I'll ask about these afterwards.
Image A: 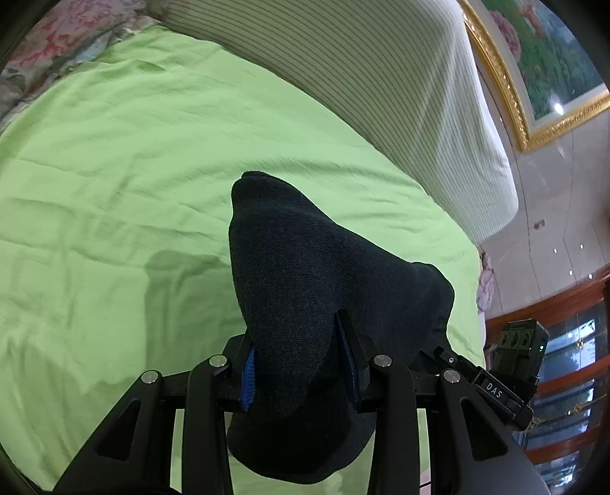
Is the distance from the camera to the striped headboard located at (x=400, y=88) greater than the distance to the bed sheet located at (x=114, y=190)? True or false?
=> True
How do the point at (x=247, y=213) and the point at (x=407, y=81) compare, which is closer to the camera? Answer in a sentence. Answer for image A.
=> In the comparison between the point at (x=247, y=213) and the point at (x=407, y=81), the closer to the camera is the point at (x=247, y=213).
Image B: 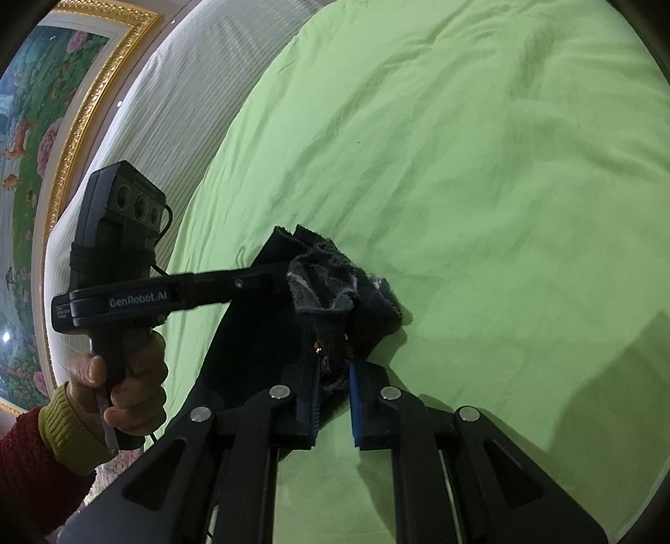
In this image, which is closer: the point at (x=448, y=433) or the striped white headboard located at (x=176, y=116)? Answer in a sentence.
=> Between the point at (x=448, y=433) and the striped white headboard located at (x=176, y=116), the one more in the foreground is the point at (x=448, y=433).
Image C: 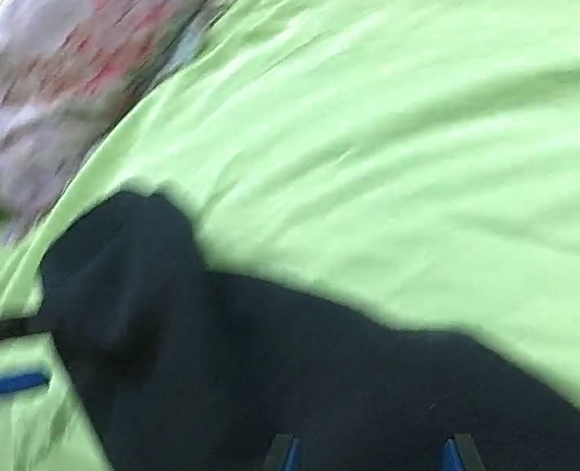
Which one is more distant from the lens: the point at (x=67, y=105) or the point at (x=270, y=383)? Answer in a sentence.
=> Between the point at (x=67, y=105) and the point at (x=270, y=383), the greater distance from the camera belongs to the point at (x=67, y=105).
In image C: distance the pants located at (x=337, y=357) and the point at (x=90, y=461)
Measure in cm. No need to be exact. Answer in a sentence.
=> The estimated distance from the point at (x=90, y=461) to the pants located at (x=337, y=357) is 19cm.
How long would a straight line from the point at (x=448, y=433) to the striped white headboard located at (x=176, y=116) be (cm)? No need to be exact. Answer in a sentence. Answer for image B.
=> Measured in 3D, the distance from the point at (x=448, y=433) to the striped white headboard located at (x=176, y=116) is 64cm.
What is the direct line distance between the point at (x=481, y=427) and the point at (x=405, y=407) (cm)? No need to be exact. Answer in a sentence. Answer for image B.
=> In the real scene, the point at (x=481, y=427) and the point at (x=405, y=407) are separated by 3cm, point to point.
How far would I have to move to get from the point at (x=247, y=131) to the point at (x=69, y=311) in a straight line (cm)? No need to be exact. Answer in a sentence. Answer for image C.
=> The 3D distance between the point at (x=247, y=131) and the point at (x=69, y=311) comes to 19cm.
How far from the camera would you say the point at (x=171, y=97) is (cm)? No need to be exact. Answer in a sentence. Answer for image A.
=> The camera depth at the point at (x=171, y=97) is 23cm.
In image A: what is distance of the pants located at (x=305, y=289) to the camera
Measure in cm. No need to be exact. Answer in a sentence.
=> The distance from the camera to the pants located at (x=305, y=289) is 12cm.
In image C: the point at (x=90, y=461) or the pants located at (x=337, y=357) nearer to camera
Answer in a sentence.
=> Of the two, the point at (x=90, y=461) and the pants located at (x=337, y=357), the one nearest the camera is the pants located at (x=337, y=357).
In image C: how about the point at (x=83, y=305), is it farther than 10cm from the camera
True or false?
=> True
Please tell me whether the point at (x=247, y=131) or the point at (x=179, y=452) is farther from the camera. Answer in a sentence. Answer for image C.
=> Of the point at (x=247, y=131) and the point at (x=179, y=452), the more remote from the camera is the point at (x=247, y=131).
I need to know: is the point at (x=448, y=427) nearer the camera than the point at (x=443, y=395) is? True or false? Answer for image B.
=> True
